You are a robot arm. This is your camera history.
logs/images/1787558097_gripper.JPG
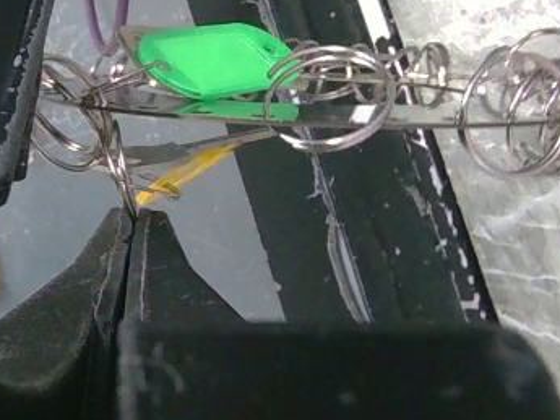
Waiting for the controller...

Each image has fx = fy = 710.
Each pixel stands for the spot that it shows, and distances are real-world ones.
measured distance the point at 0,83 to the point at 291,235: 0.316 m
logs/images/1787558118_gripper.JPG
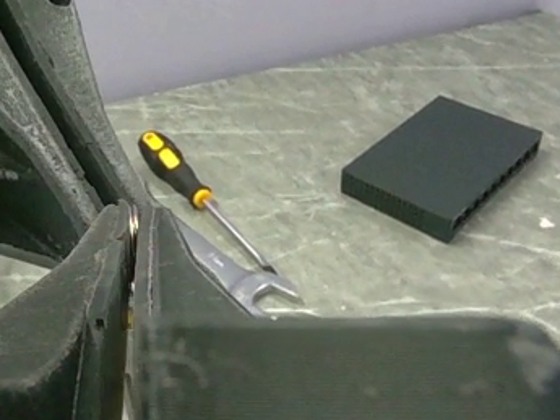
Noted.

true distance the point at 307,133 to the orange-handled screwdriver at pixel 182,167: 0.140 m
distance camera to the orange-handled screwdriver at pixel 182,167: 0.613 m
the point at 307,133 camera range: 0.691 m
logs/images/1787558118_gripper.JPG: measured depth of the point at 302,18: 0.802 m
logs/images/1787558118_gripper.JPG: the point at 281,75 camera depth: 0.784 m
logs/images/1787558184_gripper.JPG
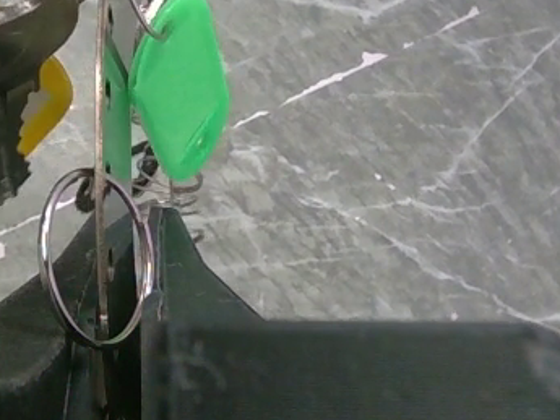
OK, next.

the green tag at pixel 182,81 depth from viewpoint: 0.121 m
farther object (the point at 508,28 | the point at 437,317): The point at 508,28
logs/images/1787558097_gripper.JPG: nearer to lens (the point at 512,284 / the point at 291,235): The point at 512,284
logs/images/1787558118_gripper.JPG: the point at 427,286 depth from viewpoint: 0.541 m
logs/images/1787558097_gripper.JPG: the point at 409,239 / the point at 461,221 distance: 0.028 m
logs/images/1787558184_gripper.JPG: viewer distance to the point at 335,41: 0.486 m
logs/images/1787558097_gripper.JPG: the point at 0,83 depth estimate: 0.108 m
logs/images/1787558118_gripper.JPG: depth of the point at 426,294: 0.535 m
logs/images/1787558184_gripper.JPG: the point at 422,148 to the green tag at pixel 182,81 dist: 0.379 m
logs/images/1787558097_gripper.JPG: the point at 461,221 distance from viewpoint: 0.368 m
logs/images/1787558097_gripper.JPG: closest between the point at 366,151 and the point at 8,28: The point at 8,28
